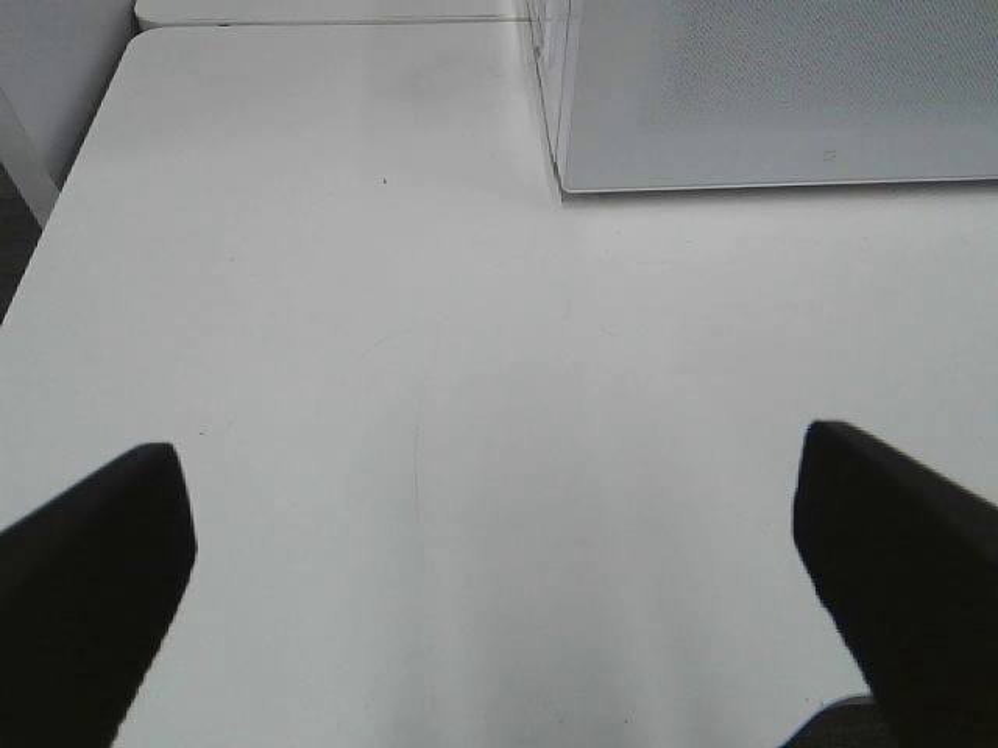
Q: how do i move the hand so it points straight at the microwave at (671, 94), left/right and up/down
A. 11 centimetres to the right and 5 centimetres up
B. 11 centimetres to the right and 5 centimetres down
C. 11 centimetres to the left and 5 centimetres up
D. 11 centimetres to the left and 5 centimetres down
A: A
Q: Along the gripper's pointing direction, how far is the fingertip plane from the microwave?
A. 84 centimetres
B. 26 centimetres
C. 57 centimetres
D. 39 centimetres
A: D
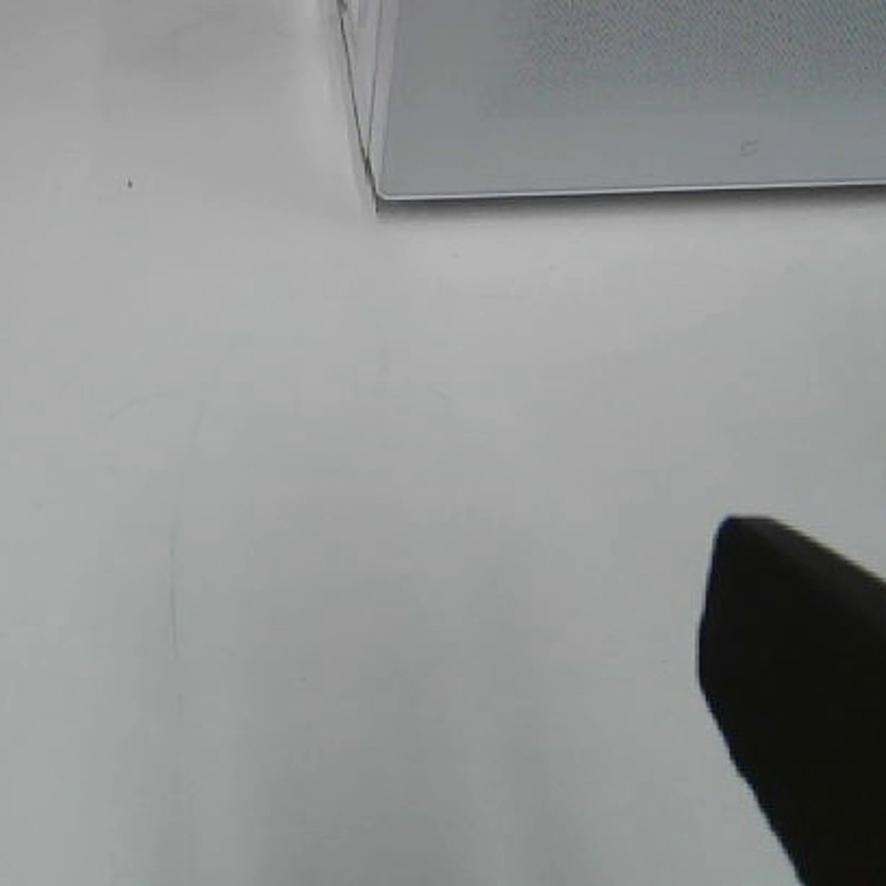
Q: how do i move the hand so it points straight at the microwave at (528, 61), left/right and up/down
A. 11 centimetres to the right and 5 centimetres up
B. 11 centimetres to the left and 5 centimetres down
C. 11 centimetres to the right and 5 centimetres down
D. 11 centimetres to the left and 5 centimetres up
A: A
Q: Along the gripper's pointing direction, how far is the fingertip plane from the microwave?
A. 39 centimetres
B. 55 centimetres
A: A
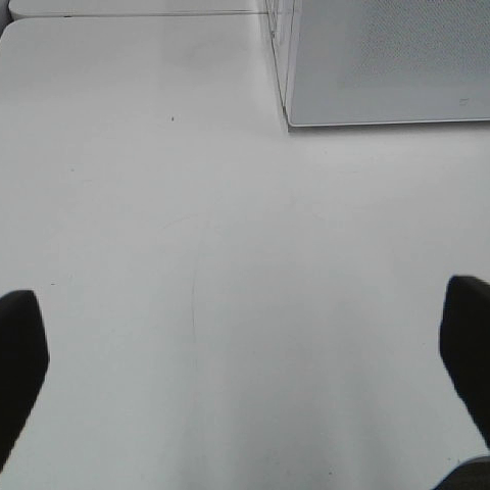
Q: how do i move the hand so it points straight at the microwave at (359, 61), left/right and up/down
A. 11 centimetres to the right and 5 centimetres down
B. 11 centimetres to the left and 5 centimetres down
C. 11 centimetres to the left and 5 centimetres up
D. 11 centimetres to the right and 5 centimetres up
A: D
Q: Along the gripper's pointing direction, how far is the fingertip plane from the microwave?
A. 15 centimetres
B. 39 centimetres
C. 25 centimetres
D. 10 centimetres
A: B
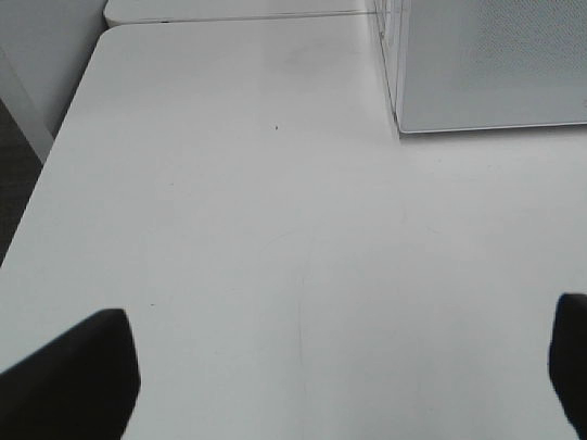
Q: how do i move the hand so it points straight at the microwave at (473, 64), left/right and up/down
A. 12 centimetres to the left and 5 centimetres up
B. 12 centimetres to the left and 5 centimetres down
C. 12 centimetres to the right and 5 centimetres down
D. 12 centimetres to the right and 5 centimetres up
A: D
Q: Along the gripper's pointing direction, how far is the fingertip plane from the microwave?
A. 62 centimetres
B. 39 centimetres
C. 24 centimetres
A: B
